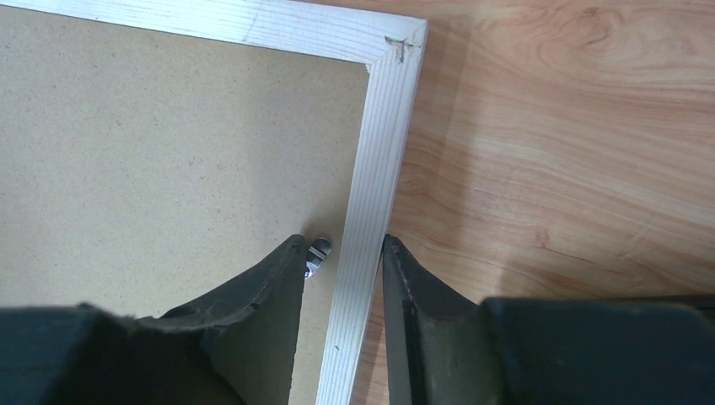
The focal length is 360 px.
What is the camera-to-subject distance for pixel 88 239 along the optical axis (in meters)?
0.18

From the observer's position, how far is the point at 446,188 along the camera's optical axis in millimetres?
144

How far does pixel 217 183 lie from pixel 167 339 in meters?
0.12

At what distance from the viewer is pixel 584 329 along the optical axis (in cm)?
3.2

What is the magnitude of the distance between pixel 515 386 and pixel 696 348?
0.051ft

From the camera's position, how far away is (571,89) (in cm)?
12.4

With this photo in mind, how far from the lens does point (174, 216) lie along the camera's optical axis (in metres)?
0.17

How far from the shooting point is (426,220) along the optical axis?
0.15 meters

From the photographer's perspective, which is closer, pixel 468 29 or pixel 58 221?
pixel 468 29

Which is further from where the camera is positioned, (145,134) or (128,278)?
(128,278)

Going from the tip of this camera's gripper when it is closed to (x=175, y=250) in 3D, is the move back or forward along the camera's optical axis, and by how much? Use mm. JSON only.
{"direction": "forward", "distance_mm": 22}

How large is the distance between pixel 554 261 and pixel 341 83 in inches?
4.32

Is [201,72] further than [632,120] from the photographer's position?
Yes

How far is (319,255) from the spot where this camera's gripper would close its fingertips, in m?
0.01

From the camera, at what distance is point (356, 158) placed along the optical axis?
14.2 cm

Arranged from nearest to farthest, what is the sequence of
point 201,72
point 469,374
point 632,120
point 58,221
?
1. point 469,374
2. point 632,120
3. point 201,72
4. point 58,221

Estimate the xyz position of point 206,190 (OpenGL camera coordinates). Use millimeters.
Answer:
(-65, 4, -159)

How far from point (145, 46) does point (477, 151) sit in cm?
13.9

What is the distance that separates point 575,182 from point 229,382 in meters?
0.13

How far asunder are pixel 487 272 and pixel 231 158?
0.12m

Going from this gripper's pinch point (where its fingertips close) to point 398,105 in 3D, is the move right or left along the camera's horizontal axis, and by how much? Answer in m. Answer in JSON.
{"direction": "right", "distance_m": 0.022}

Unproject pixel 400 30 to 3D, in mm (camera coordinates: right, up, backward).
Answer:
(16, 59, -124)

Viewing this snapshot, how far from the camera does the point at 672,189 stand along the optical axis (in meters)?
0.13

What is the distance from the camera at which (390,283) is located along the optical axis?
0.10 m

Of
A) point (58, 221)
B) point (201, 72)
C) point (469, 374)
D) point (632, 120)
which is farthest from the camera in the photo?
point (58, 221)

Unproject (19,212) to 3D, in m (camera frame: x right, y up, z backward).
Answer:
(-0.170, -0.006, -0.183)

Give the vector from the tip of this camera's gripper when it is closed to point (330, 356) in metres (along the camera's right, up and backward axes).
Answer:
(-0.005, -0.056, -0.023)
